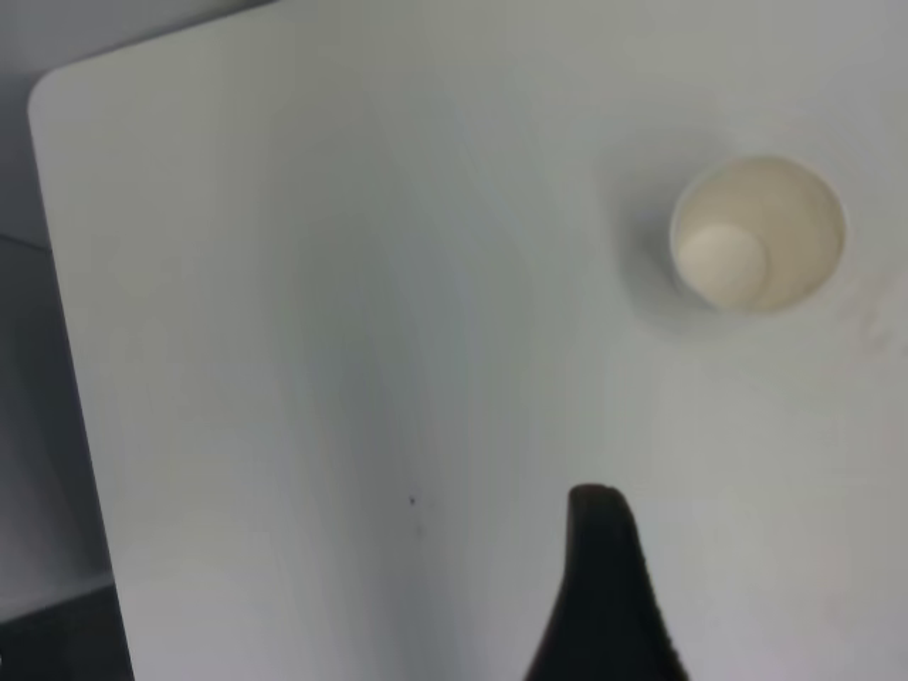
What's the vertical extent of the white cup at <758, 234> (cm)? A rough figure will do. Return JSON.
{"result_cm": 5}
